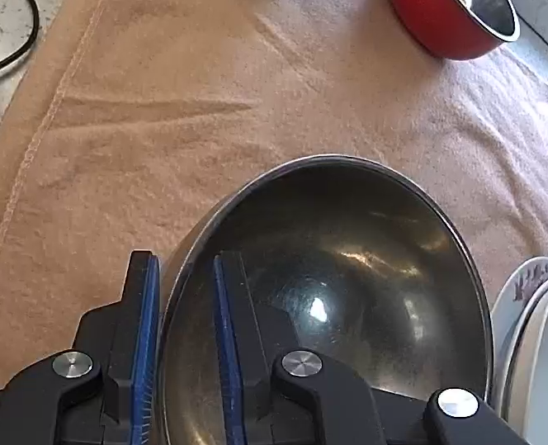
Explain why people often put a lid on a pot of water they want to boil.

A lid traps heat and steam, so the water boils sooner.

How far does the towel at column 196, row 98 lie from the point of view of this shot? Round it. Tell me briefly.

Its depth is about 23 cm.

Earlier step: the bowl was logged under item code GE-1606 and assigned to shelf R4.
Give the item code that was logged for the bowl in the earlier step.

The bowl was logged under item code GE-1606.

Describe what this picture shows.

A large, shiny dark metal bowl sits on a tan cloth with dark gripper parts in front, a red container at the top right and pale dishes at the right edge.

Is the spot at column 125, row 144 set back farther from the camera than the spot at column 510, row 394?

no

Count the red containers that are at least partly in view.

One red container.

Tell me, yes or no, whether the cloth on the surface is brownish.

Yes, the cloth is a brownish tan colour.

